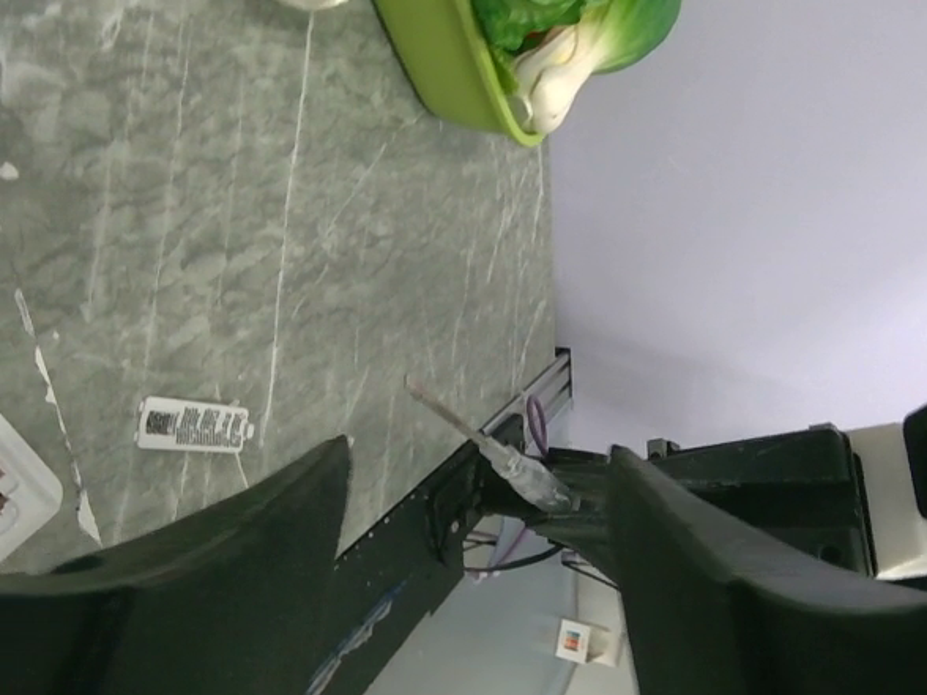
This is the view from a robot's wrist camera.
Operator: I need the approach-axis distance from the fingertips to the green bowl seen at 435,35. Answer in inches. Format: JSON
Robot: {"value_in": 13.1}
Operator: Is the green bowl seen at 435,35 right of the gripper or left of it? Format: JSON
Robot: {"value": "left"}
